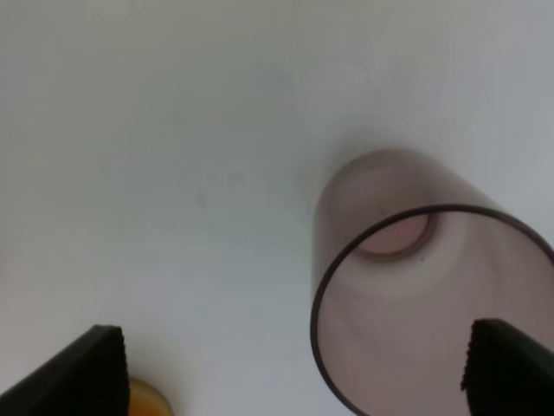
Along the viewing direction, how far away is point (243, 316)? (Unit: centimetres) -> approx. 28.4 cm
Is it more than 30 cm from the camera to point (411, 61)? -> no
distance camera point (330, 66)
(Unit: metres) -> approx. 0.236 m
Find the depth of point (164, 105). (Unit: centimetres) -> approx. 24.9 cm
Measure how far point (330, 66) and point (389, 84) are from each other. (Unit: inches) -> approx. 1.1 in
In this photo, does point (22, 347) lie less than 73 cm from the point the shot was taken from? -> yes
